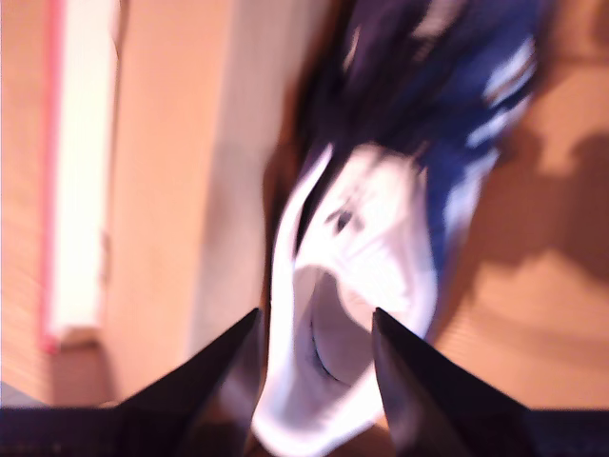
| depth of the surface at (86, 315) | 37 cm |
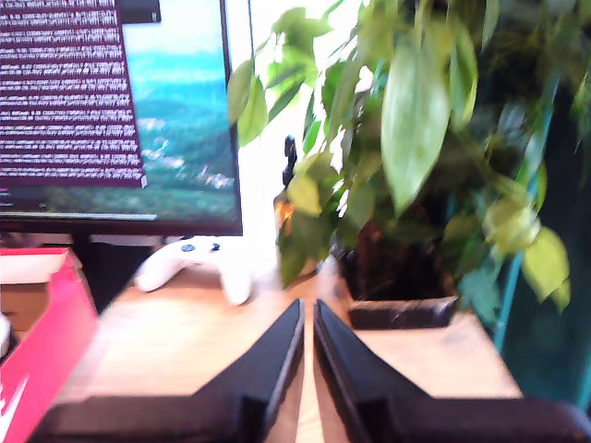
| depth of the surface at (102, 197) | 46 cm |
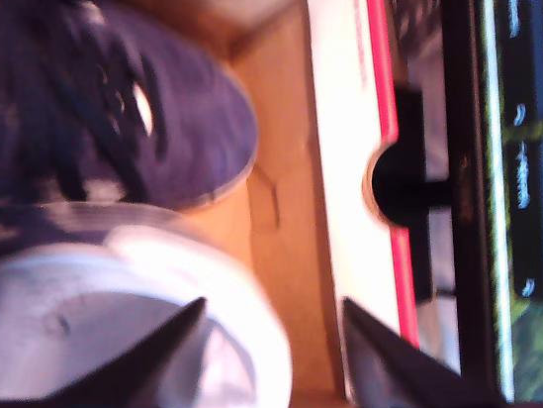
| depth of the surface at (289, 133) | 25 cm |
